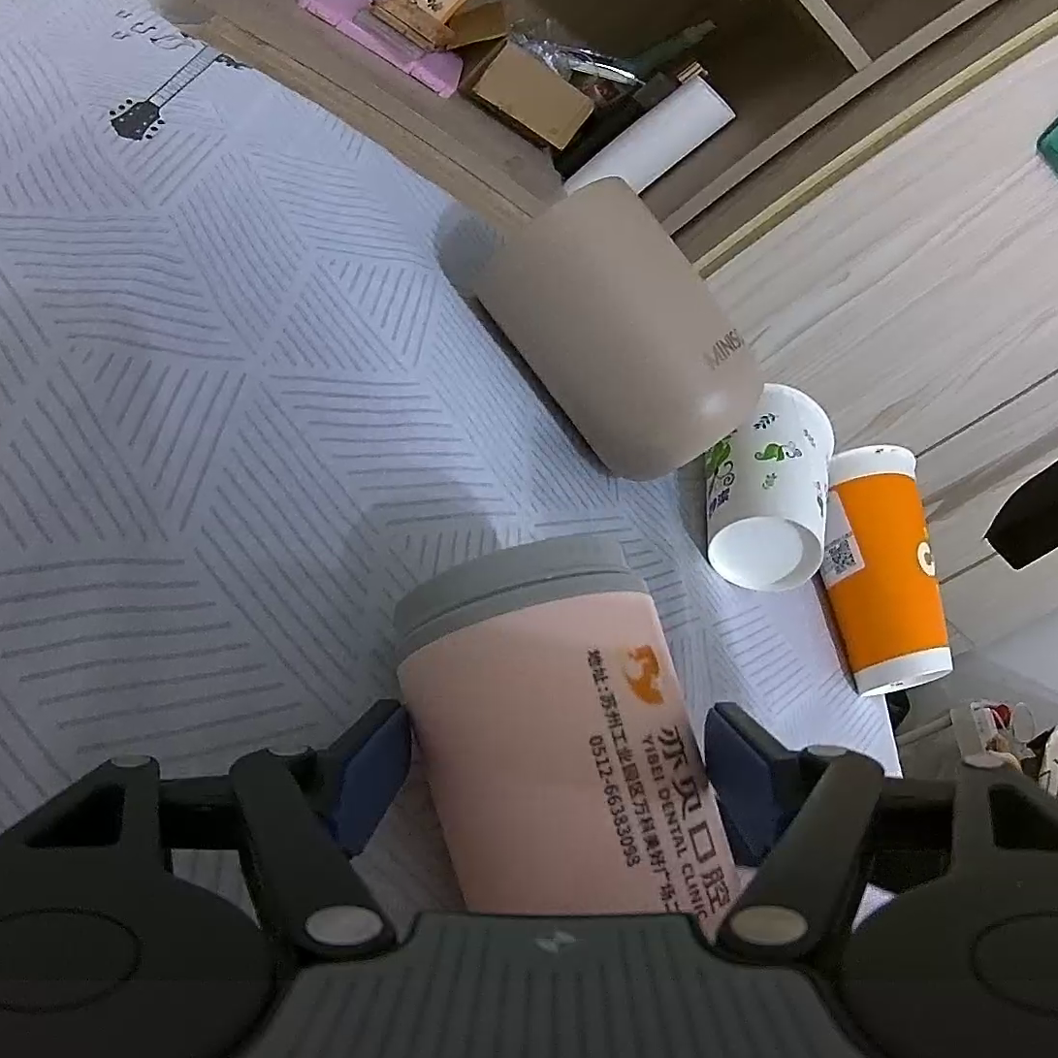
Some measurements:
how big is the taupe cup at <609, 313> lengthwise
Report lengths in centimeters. About 10.4cm, I think.
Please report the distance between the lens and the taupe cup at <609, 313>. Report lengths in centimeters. Maybe 24.7cm.
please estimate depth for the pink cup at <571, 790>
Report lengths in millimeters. 128mm or so.
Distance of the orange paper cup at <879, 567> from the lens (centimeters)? It's 37.9cm away.
